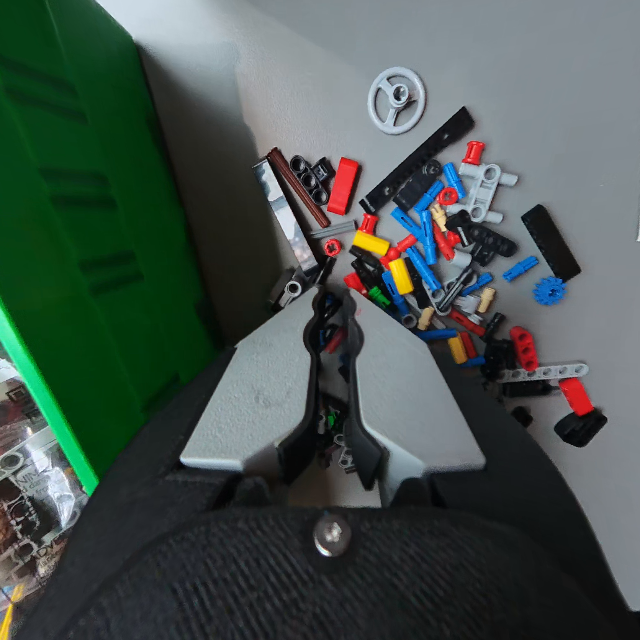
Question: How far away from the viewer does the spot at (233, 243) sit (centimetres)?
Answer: 15.6 centimetres

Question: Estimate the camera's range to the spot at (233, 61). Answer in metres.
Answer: 0.130 metres

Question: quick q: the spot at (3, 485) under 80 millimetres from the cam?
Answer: No

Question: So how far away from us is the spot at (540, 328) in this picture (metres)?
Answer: 0.154 metres

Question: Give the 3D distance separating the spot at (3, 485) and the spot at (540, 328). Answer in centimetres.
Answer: 24.7 centimetres

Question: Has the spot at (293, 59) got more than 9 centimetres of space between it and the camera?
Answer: Yes

